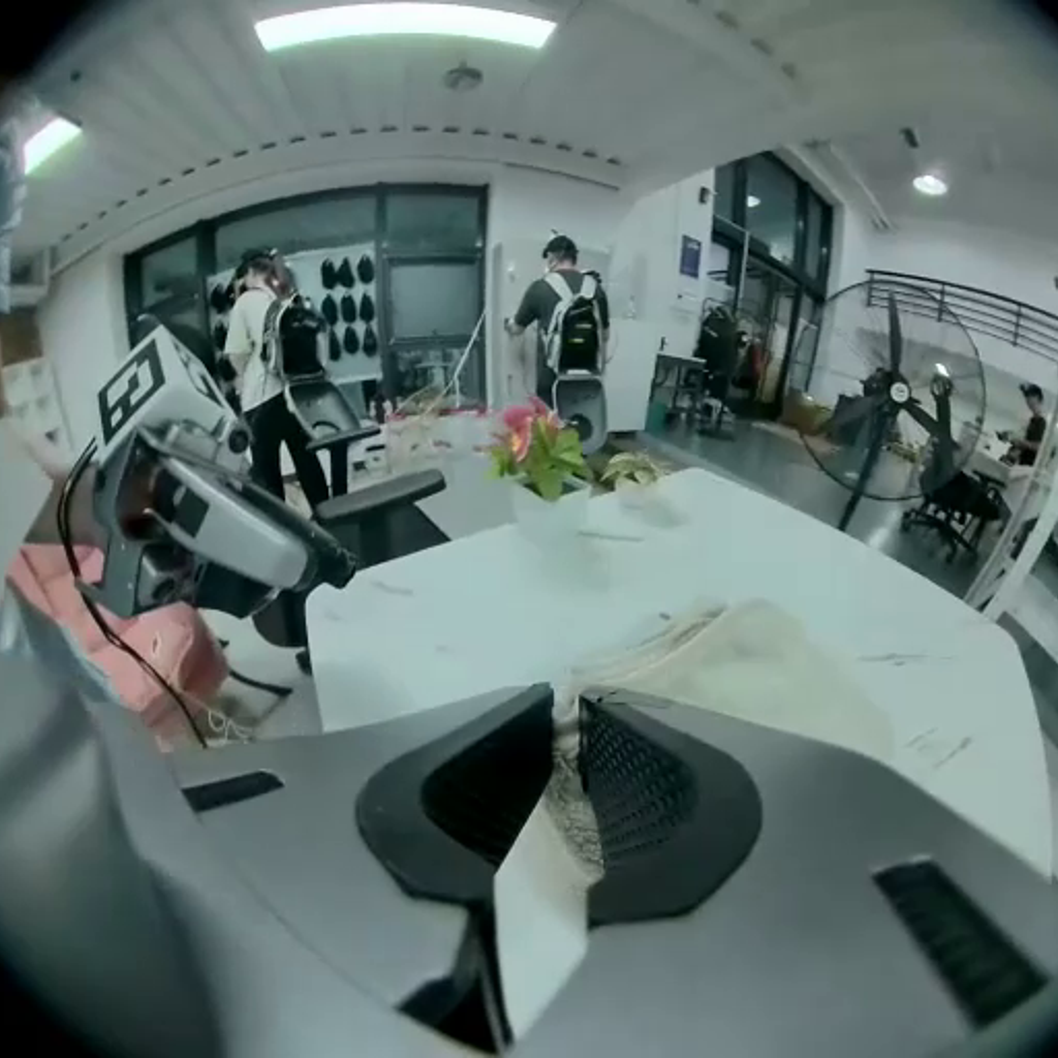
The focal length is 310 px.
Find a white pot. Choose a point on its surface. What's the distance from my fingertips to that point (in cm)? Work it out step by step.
Where the fingertips would meet: at (549, 683), depth ≈ 10.7 cm
White pot: at (550, 523), depth ≈ 32.4 cm
Ahead = object depth − fingertip depth = 32.4 − 10.7 = 21.7 cm
Right of the fingertips ≈ -1.2 cm
Down from the fingertips ≈ -6.6 cm
Distance = √(ahead² + right² + down²) = √(21.7² + (-1.2)² + (-6.6)²) = 22.7 cm
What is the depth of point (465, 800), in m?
0.063
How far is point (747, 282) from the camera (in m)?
3.215
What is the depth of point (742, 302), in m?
3.343
